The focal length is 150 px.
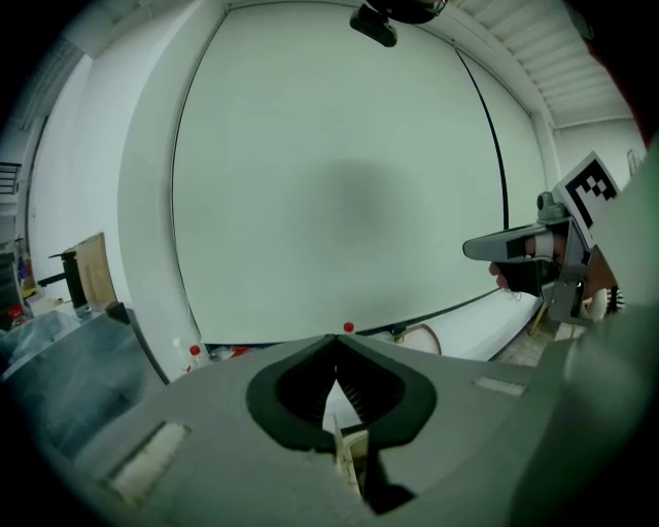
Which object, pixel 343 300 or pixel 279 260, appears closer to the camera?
pixel 279 260

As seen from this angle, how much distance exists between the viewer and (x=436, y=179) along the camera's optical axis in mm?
518

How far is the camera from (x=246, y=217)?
1.475 feet

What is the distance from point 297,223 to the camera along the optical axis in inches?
18.87

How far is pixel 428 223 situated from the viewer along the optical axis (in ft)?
1.806

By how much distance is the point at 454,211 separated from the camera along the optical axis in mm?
560

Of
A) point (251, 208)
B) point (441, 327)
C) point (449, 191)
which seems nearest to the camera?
point (251, 208)

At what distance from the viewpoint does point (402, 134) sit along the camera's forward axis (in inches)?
18.26

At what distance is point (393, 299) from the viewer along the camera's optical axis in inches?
23.36

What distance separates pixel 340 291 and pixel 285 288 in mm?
192

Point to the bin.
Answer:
(350, 454)

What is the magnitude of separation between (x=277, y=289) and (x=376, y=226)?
405 mm

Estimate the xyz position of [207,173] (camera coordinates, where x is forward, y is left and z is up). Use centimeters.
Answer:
(39.6, 40.8, 29.2)

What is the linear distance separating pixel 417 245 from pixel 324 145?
495 millimetres

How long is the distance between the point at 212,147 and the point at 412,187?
0.726 metres

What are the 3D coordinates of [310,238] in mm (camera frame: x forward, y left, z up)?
(495, 64, 73)

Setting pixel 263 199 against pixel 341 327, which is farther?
pixel 341 327

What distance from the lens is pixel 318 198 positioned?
47.2 cm
